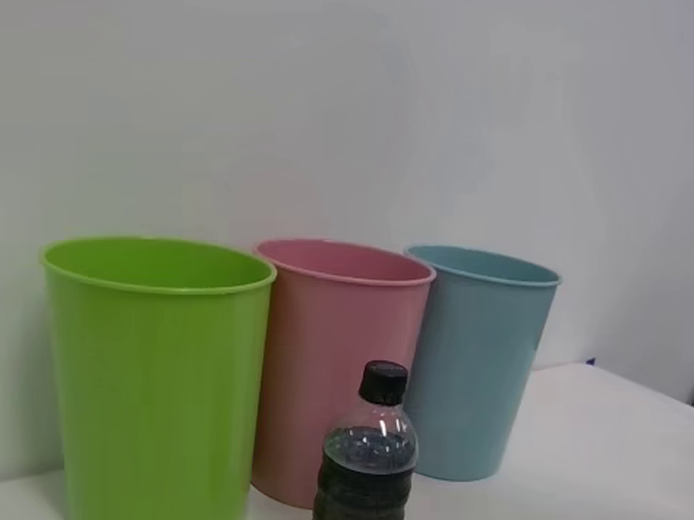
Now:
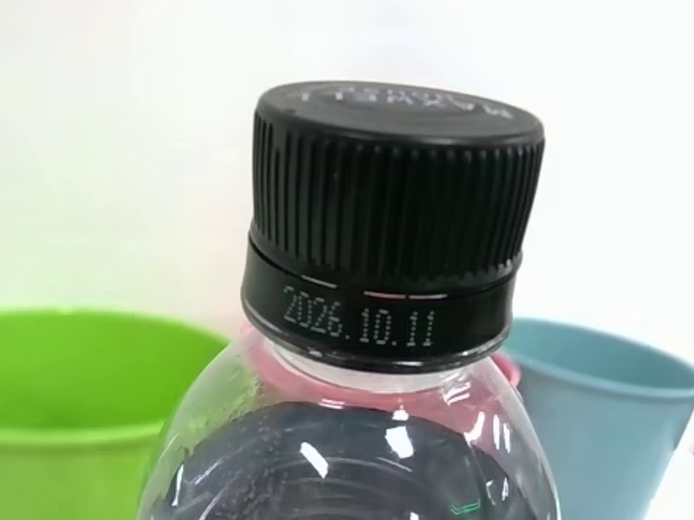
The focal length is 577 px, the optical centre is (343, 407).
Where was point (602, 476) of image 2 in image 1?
[498, 333]
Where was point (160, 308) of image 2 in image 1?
[195, 229]
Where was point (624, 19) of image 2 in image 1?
[509, 14]
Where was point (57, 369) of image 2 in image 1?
[134, 269]
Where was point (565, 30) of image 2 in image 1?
[468, 23]
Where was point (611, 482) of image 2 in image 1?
[504, 337]
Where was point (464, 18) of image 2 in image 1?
[396, 17]
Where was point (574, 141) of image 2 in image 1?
[479, 104]
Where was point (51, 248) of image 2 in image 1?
[125, 185]
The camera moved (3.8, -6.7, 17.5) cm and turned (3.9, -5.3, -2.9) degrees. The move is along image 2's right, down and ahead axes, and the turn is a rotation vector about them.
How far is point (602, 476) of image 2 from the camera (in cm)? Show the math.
Same point in image 1: (498, 333)
Lens distortion: small
With the camera's turn undone = (498, 333) rotated by (-3.9, 5.3, 2.9) degrees = (558, 381)
Parallax in y = 381 - 476 = -95 px
Pixels from centre = 381 - 407 = -26 px
Depth = (focal length × move down - pixels from centre × move ahead) / parallax = (577 × (-6.7) - (-26) × 17.5) / (-95) = (-3865.9 - (-455)) / (-95) = -3410.9 / (-95) = 35.9 cm
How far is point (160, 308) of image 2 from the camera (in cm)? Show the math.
Same point in image 1: (195, 229)
Lens distortion: small
With the camera's turn undone = (195, 229) rotated by (-3.9, 5.3, 2.9) degrees = (261, 268)
Parallax in x = 261 - 160 = 101 px
Pixels from centre = 261 - 343 = -82 px
Depth = (focal length × move right - pixels from centre × move ahead) / parallax = (577 × 3.8 - (-82) × 17.5) / 101 = (2192.6 - (-1435)) / 101 = 3627.6 / 101 = 35.9 cm
